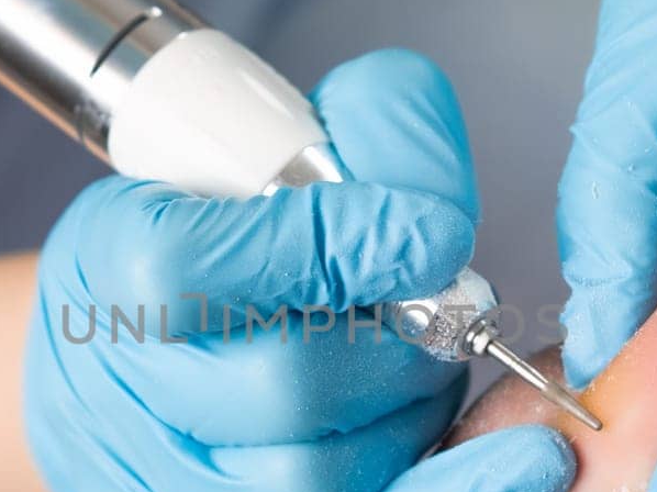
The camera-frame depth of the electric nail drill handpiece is 0.336 m.
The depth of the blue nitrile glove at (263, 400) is 0.344 m.
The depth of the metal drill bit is 0.327 m.
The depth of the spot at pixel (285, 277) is 0.332 m.
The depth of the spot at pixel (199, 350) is 0.348 m.
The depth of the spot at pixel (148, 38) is 0.336 m.
